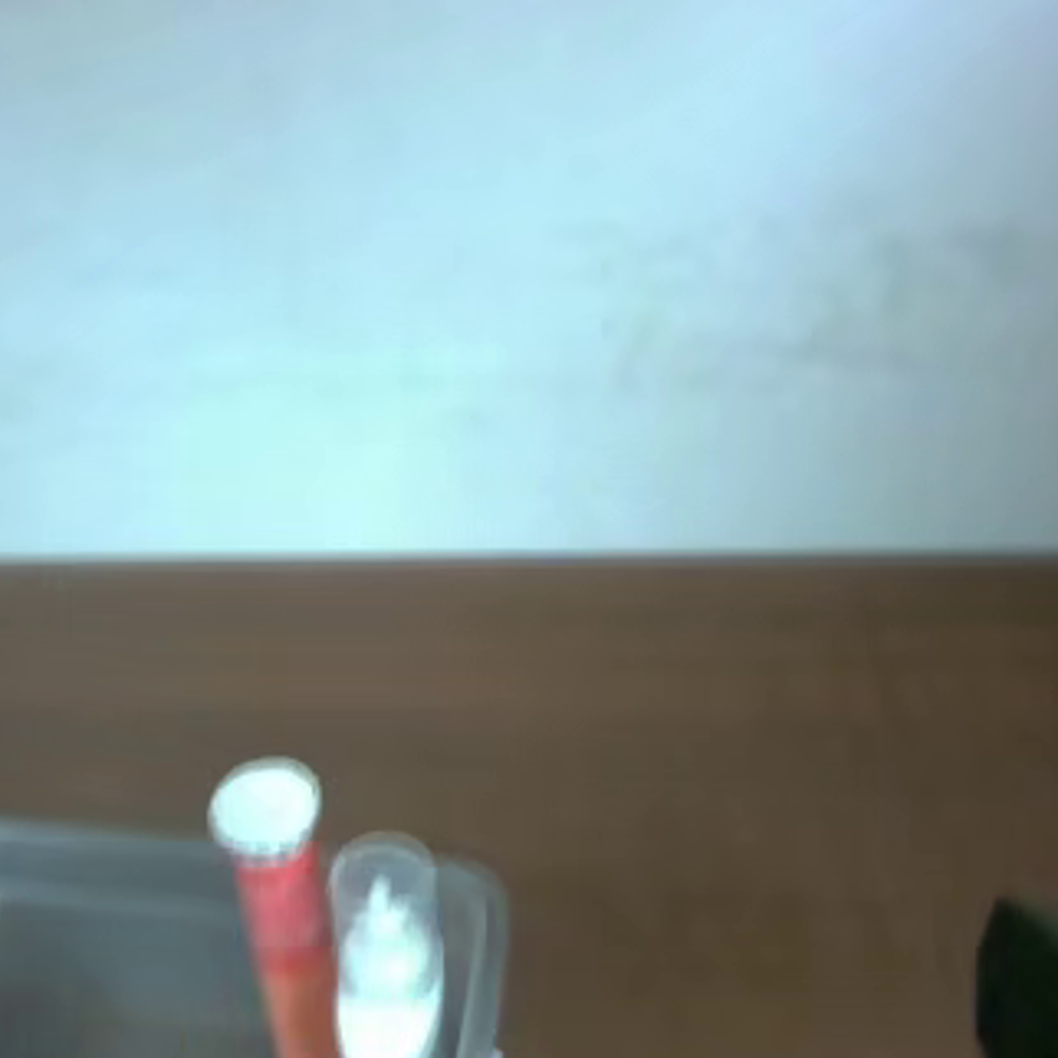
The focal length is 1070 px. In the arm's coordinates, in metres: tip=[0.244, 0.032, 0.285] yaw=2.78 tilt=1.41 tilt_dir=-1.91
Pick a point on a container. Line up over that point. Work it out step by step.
Container: at (103, 1056)
Going straight down, the gripper lands: below the picture
Gap right in the picture ≈ -0.144 m
Gap up in the picture ≈ 0.187 m
Picture right, in the arm's axes = (cos(yaw), sin(yaw)) = (cos(2.78), sin(2.78)) = (-0.935, 0.354)
Picture up, in the arm's axes = (-sin(yaw), cos(yaw)) = (-0.354, -0.935)
Move = gap right × picture right + gap up × picture up = -0.144 × (-0.935, 0.354) + 0.187 × (-0.354, -0.935) = (0.068, -0.226) m
New position = tip + move = (0.244, 0.032) + (0.068, -0.226) = (0.312, -0.194) m
Length of the move = √(0.068² + (-0.226)²) = 0.236 m
Lined up before the move (within 0.02 m)? 0.236 ≥ 0.02, so no
